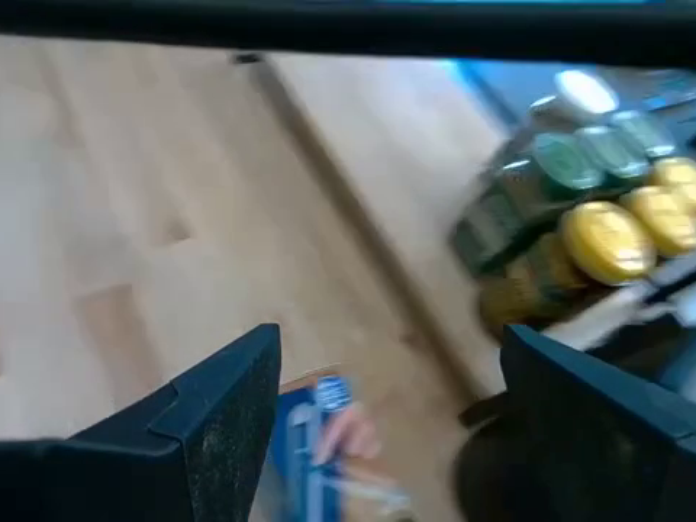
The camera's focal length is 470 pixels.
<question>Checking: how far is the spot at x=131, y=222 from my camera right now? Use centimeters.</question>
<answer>33.7cm or so.</answer>
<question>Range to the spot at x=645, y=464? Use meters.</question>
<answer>Approximately 0.061m.</answer>
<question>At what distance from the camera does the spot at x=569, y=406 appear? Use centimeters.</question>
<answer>Estimated at 7.8cm.</answer>
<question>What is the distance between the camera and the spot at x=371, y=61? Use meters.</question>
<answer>Its depth is about 0.463m.</answer>
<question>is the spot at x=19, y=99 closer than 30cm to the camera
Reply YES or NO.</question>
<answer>NO</answer>
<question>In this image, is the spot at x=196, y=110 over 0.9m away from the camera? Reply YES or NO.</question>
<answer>NO</answer>
